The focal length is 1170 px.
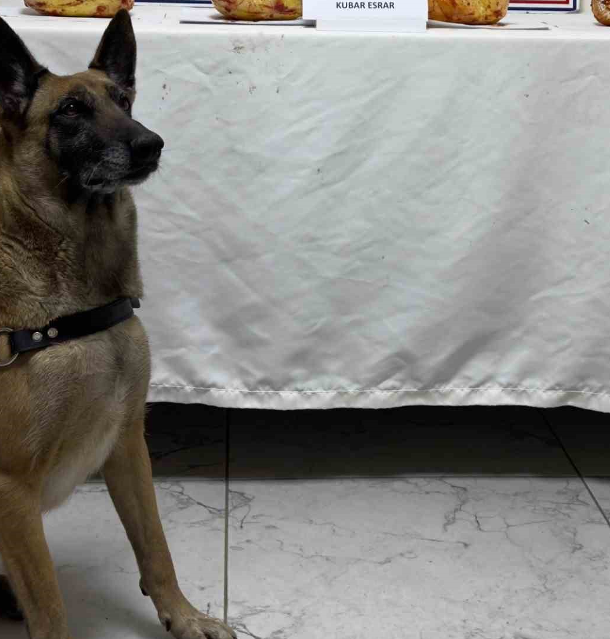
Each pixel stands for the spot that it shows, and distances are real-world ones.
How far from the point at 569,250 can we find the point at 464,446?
21.6 inches

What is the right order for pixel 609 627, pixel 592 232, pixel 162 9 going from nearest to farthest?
pixel 609 627
pixel 592 232
pixel 162 9

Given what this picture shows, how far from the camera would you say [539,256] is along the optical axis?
2186mm

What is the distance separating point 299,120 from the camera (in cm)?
210

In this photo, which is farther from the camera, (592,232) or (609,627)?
(592,232)

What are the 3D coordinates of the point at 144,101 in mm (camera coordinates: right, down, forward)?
(-290, -394, 2091)

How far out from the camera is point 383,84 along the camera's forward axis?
209 cm

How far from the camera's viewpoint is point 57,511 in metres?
2.22

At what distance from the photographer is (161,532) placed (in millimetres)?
1763

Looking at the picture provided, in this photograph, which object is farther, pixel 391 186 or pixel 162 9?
pixel 162 9

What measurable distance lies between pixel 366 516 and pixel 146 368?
0.71 meters

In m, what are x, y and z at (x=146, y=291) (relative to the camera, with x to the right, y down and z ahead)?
(-0.30, -0.05, 2.19)

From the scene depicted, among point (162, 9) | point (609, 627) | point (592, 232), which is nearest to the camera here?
point (609, 627)

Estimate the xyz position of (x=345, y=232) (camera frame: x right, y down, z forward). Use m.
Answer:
(0.08, -0.16, 2.16)

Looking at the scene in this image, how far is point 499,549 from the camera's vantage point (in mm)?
2073

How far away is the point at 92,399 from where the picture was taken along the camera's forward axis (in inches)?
61.2

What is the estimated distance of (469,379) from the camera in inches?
88.6

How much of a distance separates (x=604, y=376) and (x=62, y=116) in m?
1.22

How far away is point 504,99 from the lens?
210 centimetres

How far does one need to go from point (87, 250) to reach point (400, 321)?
0.80 meters

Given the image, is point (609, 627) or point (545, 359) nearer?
point (609, 627)

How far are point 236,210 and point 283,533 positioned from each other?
0.59 m

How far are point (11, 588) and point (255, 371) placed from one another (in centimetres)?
64
